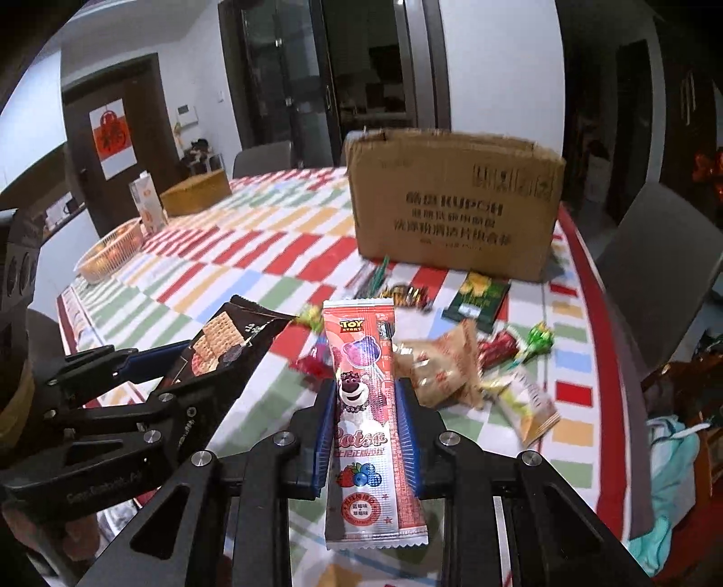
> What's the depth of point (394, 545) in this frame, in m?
It's roughly 0.073 m from the lens.
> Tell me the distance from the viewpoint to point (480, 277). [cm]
Maybe 29.0 cm.
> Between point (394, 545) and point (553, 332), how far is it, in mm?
I'd say 245 mm.
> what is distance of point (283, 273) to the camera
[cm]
Close to 35.8 cm.
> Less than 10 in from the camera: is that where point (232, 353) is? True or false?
true
